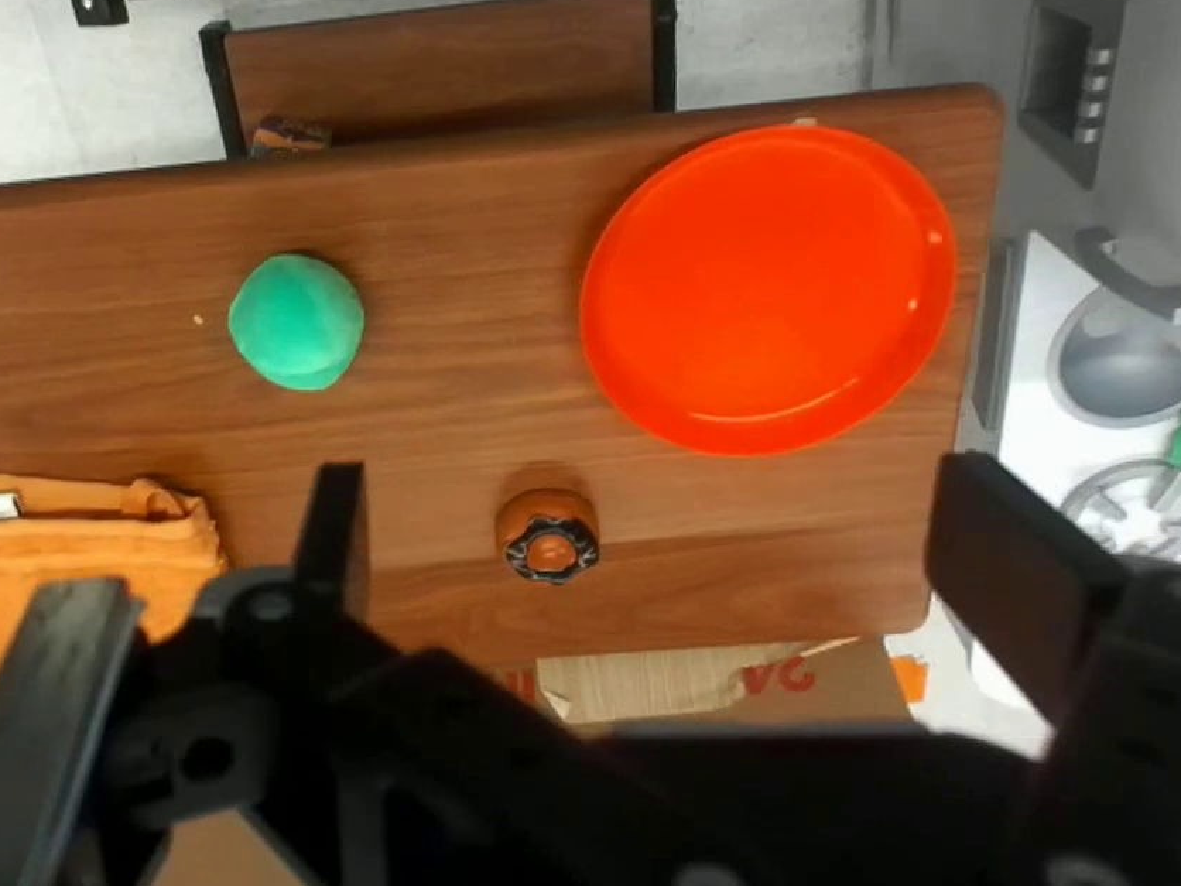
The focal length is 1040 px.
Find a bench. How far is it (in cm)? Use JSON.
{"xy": [441, 428], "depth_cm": 58.7}
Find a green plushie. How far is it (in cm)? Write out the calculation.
Pixel: (294, 321)
Opposite edges: (237, 291), (358, 352)
Size in the image = √((358 - 237)² + (352 - 291)²) = 136 px
Actual size ≈ 6.6 cm
Depth = focal length · actual size / size in the image = 1040 · 6.6 / 136 = 50.5 cm
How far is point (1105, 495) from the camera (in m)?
0.944
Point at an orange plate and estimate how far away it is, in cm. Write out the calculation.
Pixel: (769, 293)
Opposite edges: (594, 378), (943, 203)
Size in the image = √((943 - 594)² + (378 - 203)²) = 390 px
Actual size ≈ 18.7 cm
Depth = focal length · actual size / size in the image = 1040 · 18.7 / 390 = 49.9 cm
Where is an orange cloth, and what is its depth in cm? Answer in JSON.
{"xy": [58, 553], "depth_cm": 60.8}
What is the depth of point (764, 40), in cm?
119.0
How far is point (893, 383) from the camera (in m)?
0.543
